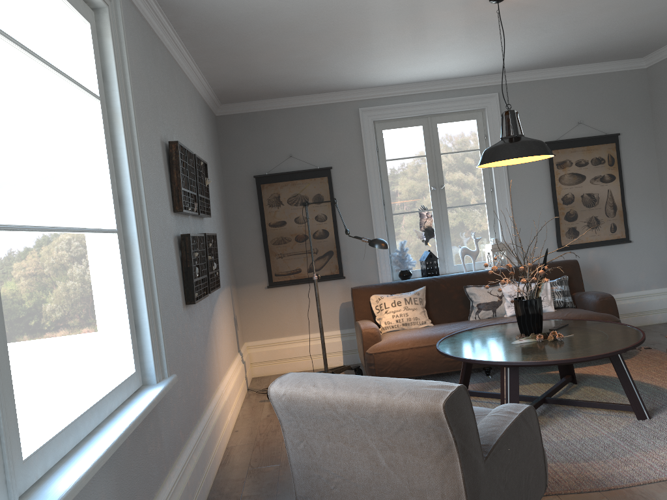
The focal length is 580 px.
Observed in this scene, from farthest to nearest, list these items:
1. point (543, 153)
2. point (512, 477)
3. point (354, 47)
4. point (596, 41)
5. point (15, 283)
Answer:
1. point (15, 283)
2. point (596, 41)
3. point (354, 47)
4. point (543, 153)
5. point (512, 477)

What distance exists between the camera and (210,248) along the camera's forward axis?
4.05 m

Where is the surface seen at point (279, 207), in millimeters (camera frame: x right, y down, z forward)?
(-538, -390, 5782)

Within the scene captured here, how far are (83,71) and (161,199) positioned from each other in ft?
2.65

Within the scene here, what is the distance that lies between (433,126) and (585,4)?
6.68 feet

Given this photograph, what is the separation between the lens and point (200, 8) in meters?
3.37

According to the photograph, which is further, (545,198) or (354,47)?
(545,198)

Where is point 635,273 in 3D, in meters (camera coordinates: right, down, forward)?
(3.15, 0.28, 6.02)

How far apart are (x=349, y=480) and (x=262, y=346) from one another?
3.75m

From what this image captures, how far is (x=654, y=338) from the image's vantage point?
17.8ft

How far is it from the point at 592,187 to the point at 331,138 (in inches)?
107

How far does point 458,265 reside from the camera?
5968mm

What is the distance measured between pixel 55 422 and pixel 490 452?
5.14ft

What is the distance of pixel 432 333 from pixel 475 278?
0.91 m

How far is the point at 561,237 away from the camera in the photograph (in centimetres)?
595

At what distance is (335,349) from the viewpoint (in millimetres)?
5837

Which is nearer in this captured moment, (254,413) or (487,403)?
(487,403)

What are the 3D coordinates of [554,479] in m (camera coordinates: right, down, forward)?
(1.08, 1.14, 2.83)

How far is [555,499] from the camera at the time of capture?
2.65 metres

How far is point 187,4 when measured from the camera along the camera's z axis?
10.8ft

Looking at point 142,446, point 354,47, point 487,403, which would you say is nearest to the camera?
point 142,446

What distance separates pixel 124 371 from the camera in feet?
8.29

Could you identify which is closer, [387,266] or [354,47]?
[354,47]
